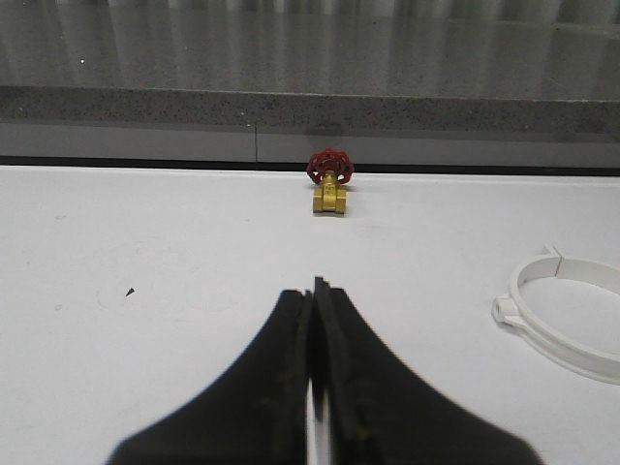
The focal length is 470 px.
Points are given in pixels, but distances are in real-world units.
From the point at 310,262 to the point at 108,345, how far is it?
0.172m

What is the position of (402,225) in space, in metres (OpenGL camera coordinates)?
(0.093, -0.014, -0.479)

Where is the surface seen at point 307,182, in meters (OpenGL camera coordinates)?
(-0.004, 0.033, -0.554)

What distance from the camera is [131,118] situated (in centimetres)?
54.4

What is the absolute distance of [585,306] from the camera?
1.247ft

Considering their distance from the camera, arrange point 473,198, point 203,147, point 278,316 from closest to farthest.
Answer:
point 278,316
point 473,198
point 203,147

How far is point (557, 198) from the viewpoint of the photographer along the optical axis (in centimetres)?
53.3

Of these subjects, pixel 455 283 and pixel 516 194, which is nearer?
pixel 455 283

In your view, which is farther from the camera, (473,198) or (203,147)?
(203,147)

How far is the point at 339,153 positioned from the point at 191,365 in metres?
0.281

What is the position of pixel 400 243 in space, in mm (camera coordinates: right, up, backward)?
(85, -31, -450)

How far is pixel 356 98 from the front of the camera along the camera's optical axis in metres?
0.529

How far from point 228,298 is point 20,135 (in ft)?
1.193

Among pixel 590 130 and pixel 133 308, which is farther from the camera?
pixel 590 130

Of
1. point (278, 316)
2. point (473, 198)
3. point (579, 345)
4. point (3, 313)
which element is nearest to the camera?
point (278, 316)

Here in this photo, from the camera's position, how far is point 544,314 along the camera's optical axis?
37.1cm

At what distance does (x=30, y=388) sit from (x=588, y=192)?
565mm

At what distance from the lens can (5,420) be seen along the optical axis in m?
0.277

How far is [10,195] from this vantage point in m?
0.510

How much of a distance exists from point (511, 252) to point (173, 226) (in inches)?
12.67

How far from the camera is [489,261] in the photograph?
42.9cm

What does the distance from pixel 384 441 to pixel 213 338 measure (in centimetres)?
29.5

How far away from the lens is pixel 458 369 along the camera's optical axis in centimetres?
32.1
